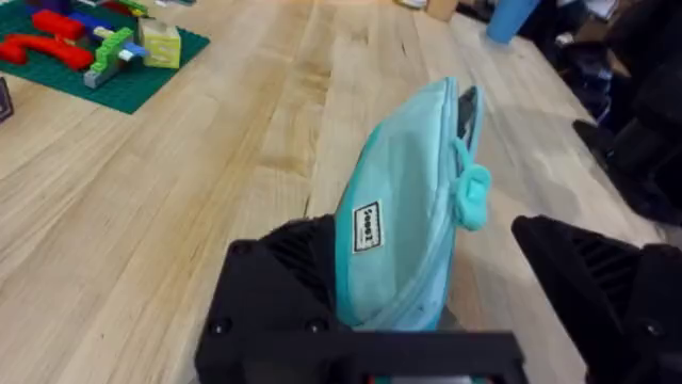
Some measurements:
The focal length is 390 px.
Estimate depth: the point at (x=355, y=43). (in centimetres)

Roughly 55.0 centimetres.

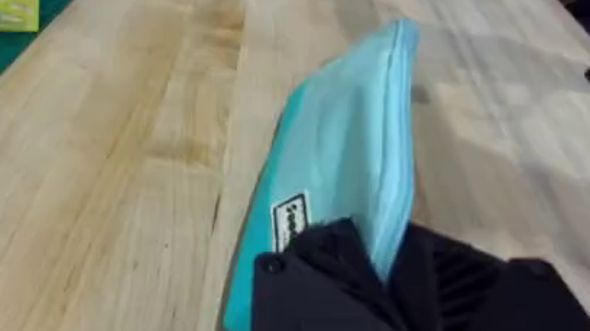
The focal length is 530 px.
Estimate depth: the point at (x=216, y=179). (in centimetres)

Roughly 30.4 centimetres.

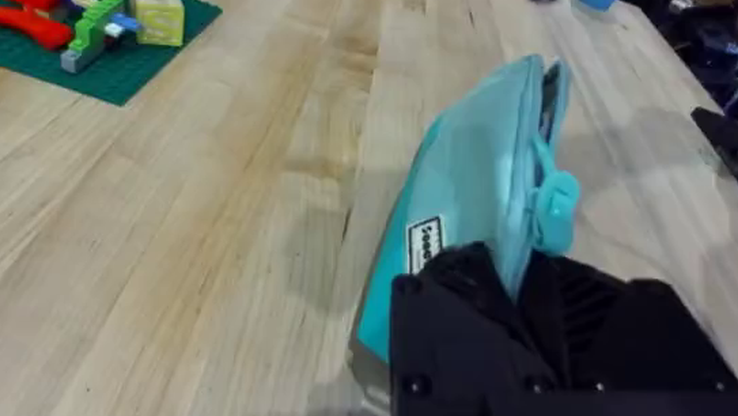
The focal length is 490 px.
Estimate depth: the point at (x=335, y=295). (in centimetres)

Roughly 24.9 centimetres.

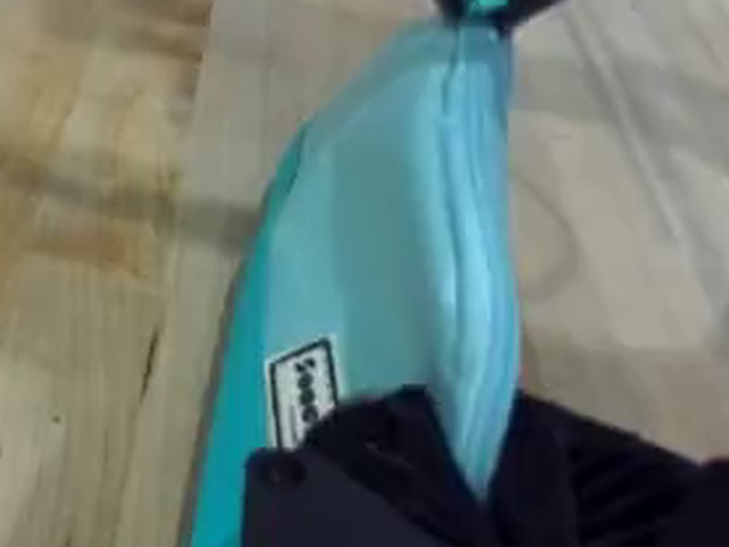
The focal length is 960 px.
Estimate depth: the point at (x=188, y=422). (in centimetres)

Roughly 26.4 centimetres.

